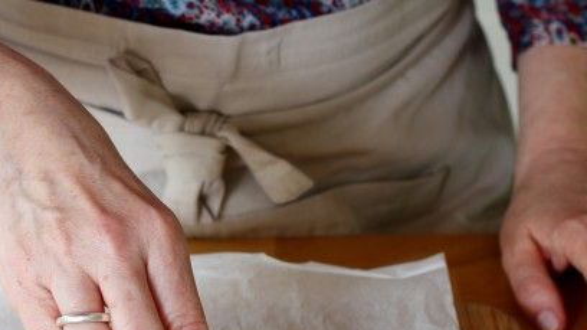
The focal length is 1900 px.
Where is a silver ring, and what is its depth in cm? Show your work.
Position in the image: (82, 319)
Opposite edges: (56, 320), (108, 316)
Size in pixels = sqrt((108 - 56)^2 + (320 - 316)^2) = 52 px
Physical size: about 2.1 cm
Distance from the camera = focal length * physical size / size in pixels = 1900 * 2.1 / 52 = 76.7 cm
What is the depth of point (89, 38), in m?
0.990
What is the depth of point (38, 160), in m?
0.786
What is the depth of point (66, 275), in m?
0.766
